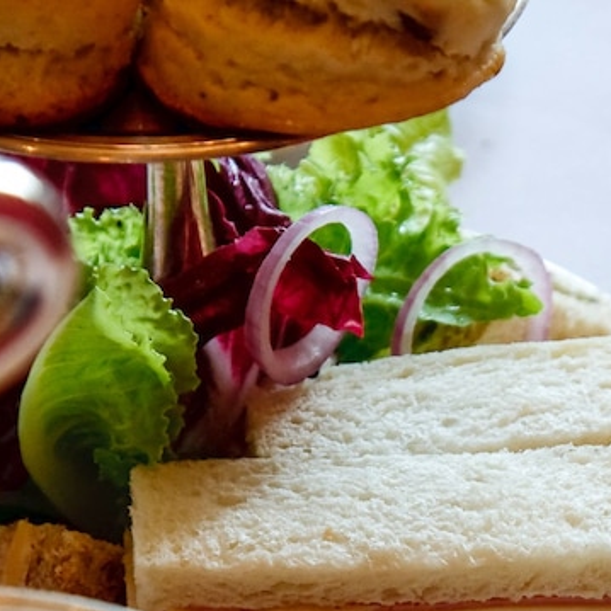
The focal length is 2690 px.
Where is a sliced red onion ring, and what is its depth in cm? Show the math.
Pixel: (268, 281)
Edge pixels: (268, 376), (337, 206)
Span in pixels = sqrt((337 - 268)^2 + (376 - 206)^2) = 183 px
Actual span: about 3.7 cm
Distance from the camera = focal length * actual span / span in pixels = 2690 * 3.7 / 183 = 54.4 cm
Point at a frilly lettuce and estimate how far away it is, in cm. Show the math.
Pixel: (106, 397)
Edge pixels: (68, 519), (143, 271)
Span in pixels = sqrt((143 - 68)^2 + (519 - 271)^2) = 259 px
Actual span: about 4.9 cm
Distance from the camera = focal length * actual span / span in pixels = 2690 * 4.9 / 259 = 50.9 cm
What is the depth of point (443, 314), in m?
0.576
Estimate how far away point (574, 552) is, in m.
0.496
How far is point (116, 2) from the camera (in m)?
0.470
